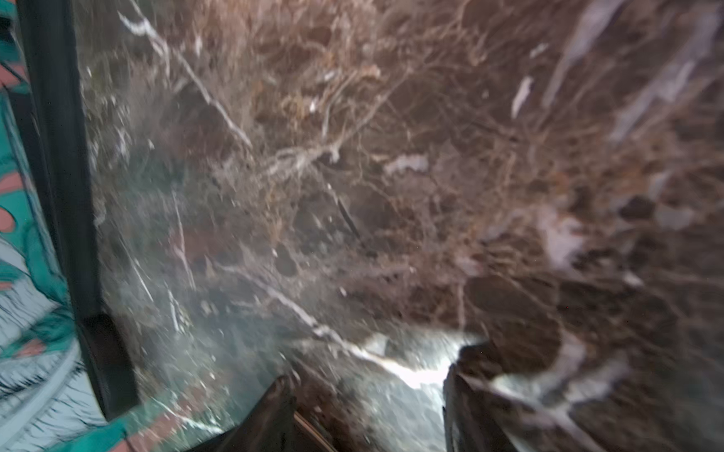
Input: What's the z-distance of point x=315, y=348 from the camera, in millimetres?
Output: 137
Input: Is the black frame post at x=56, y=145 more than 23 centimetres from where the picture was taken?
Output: Yes
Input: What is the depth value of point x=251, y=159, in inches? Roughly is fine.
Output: 6
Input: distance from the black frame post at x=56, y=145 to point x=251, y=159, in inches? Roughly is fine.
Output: 13
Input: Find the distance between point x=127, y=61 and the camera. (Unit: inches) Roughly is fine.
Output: 8
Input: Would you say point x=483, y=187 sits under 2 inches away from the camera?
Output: No
